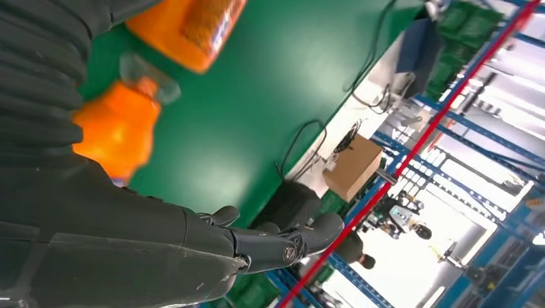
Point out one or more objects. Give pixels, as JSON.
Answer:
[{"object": "clear-capped bottle", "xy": [116, 129]}]

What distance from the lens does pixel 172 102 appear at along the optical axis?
38.0 centimetres

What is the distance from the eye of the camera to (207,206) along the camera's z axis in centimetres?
60.9

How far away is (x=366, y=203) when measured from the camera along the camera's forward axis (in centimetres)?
252.7

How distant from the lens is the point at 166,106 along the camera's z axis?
0.375 meters

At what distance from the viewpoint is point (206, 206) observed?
60.9 cm
